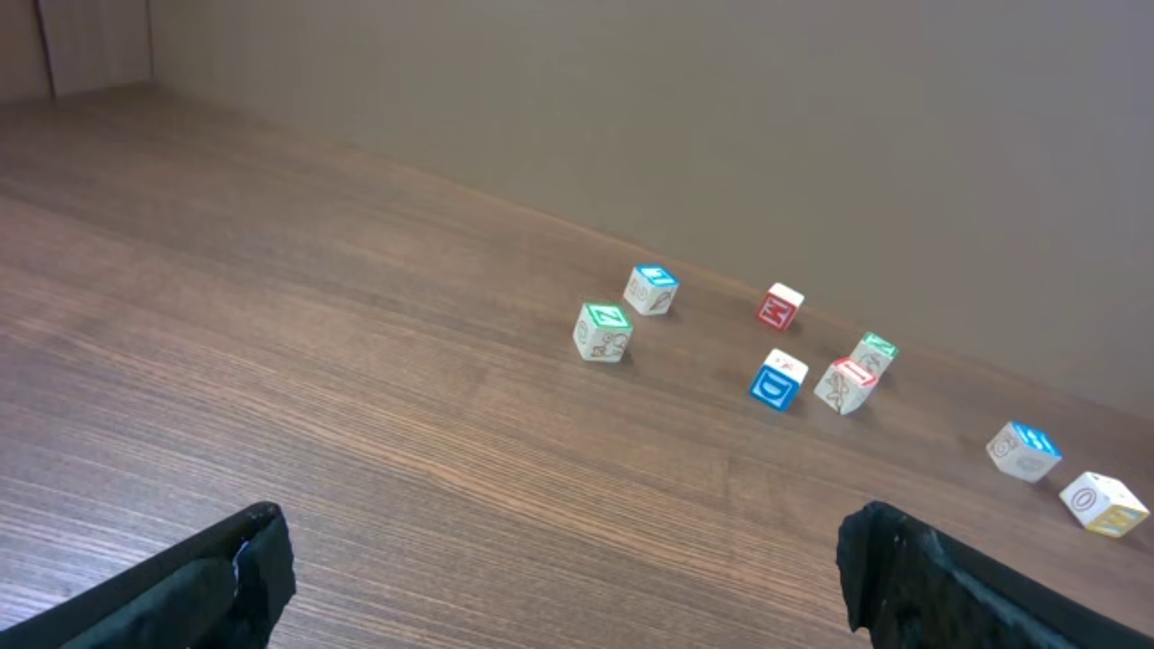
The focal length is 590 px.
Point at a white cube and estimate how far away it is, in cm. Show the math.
Pixel: (1023, 451)
Opposite edges: (1004, 471), (1043, 431)
Size in the image = √((1043 - 1004)² + (471 - 431)²) = 56 px
True size ≈ 4.3 cm
Distance = focal length · true size / size in the image = 590 · 4.3 / 56 = 45.3 cm
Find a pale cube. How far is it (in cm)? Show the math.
Pixel: (1108, 511)
Opposite edges: (1082, 525), (1122, 485)
Size in the image = √((1122 - 1082)² + (525 - 485)²) = 57 px
True size ≈ 4.0 cm
Distance = focal length · true size / size in the image = 590 · 4.0 / 57 = 41.4 cm
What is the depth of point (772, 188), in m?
0.574
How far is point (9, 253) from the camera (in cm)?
35.1
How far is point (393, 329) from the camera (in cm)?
39.2
